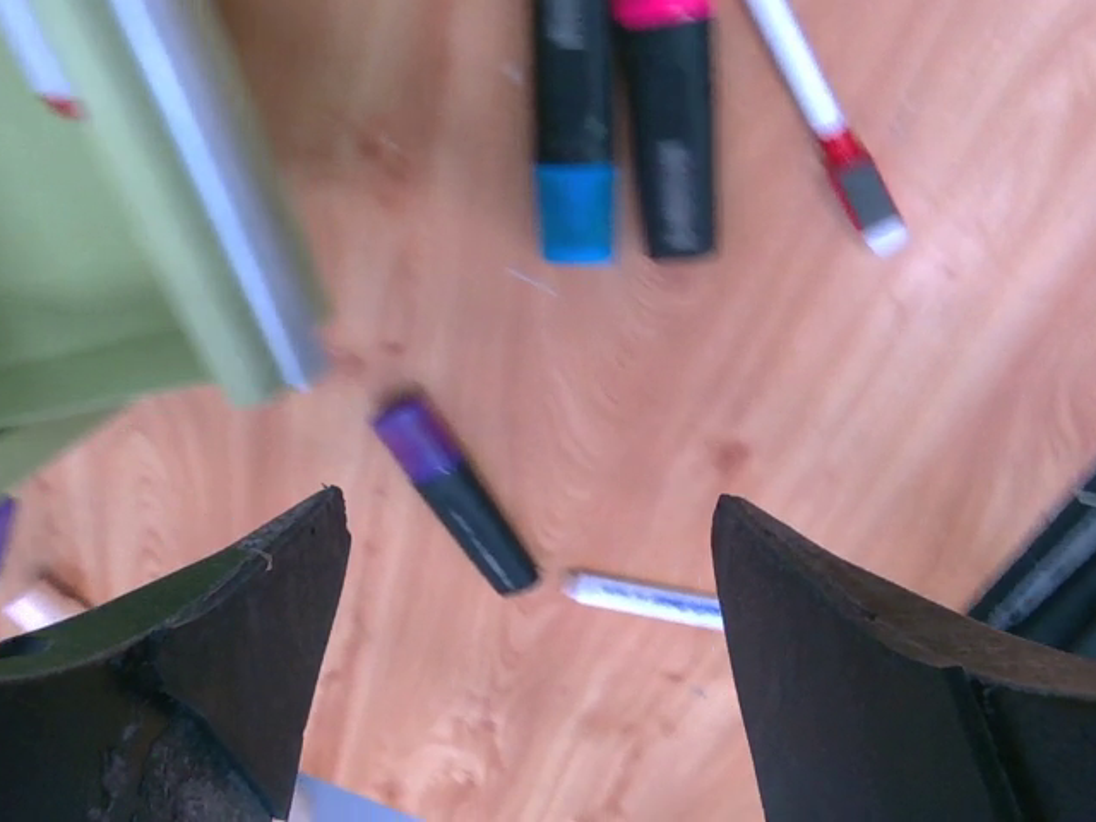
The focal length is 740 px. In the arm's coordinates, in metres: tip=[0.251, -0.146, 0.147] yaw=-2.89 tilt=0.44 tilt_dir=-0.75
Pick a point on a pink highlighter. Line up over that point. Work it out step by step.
Pink highlighter: pixel (656, 67)
Where the gripper would land: (627, 281)
Offset right in the image ≈ 0.005 m
Offset up in the image ≈ 0.072 m
Image right, in the arm's axes = (cos(yaw), sin(yaw)) = (cos(-2.89), sin(-2.89)) = (-0.969, -0.249)
Image up, in the arm's axes = (-sin(yaw), cos(yaw)) = (0.249, -0.969)
Move = offset right · image right + offset up · image up = 0.005 · (-0.969, -0.249) + 0.072 · (0.249, -0.969) = (0.013, -0.071) m
New position = tip + move = (0.251, -0.146) + (0.013, -0.071) = (0.264, -0.217) m
Distance to move = √(0.013² + (-0.071)²) = 0.072 m
Lined up before moving (within 0.02 m)? 0.072 ≥ 0.02, so no
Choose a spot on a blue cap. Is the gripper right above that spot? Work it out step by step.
Blue cap: pixel (574, 187)
Where the gripper would land: (627, 281)
Offset right in the image ≈ -0.017 m
Offset up in the image ≈ 0.036 m
Image right, in the arm's axes = (cos(yaw), sin(yaw)) = (cos(-2.89), sin(-2.89)) = (-0.969, -0.249)
Image up, in the arm's axes = (-sin(yaw), cos(yaw)) = (0.249, -0.969)
Move = offset right · image right + offset up · image up = -0.017 · (-0.969, -0.249) + 0.036 · (0.249, -0.969) = (0.025, -0.031) m
New position = tip + move = (0.251, -0.146) + (0.025, -0.031) = (0.276, -0.177) m
Distance to move = √(0.025² + (-0.031)²) = 0.040 m
Lined up (within 0.02 m)? 0.040 ≥ 0.02, so no
